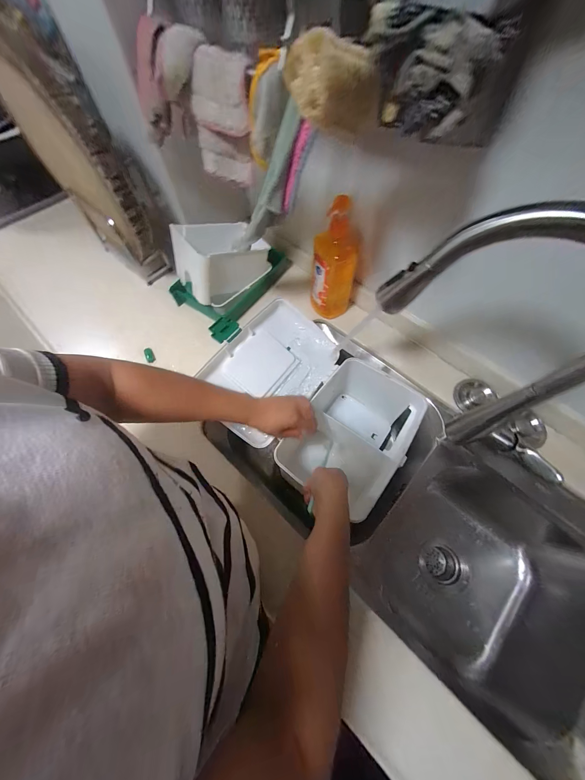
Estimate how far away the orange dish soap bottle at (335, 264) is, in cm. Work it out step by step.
Endpoints: (339, 195), (332, 319)
True span ≈ 26.2 cm
Apparent span = √((339 − 332)² + (319 − 195)²) = 124 px
Focal length ≈ 260 px
Depth = focal length × true span / apparent span = 260 × 26.2 / 124 = 54.9 cm
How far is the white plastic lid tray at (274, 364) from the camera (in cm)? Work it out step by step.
Endpoints: (316, 325), (225, 425)
True span ≈ 29.2 cm
Apparent span = √((316 − 225)² + (425 − 325)²) = 135 px
Depth = focal length × true span / apparent span = 260 × 29.2 / 135 = 56.2 cm
